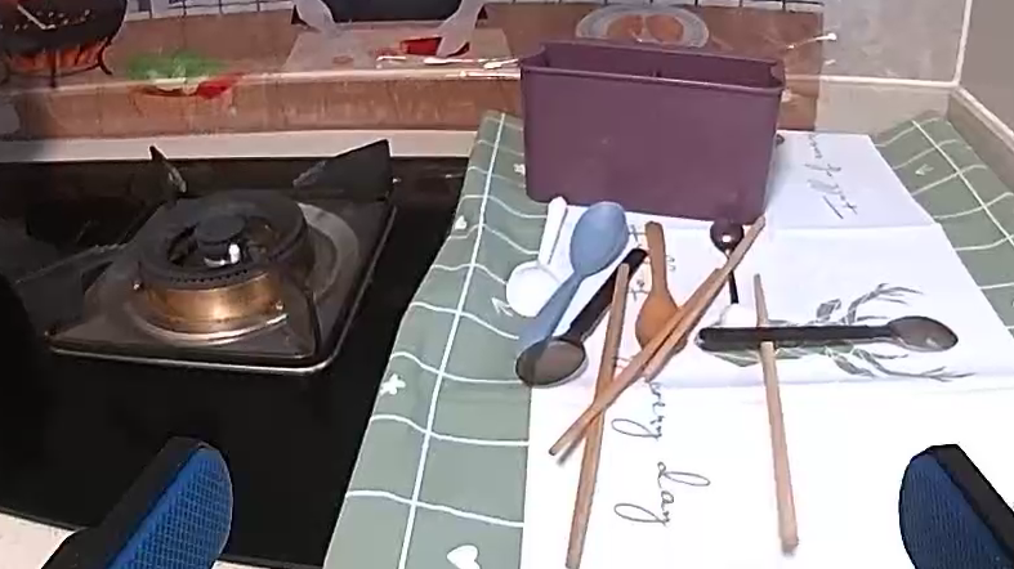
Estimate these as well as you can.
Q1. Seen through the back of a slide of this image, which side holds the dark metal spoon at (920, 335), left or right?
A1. left

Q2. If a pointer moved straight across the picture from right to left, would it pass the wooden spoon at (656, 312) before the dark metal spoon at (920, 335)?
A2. no

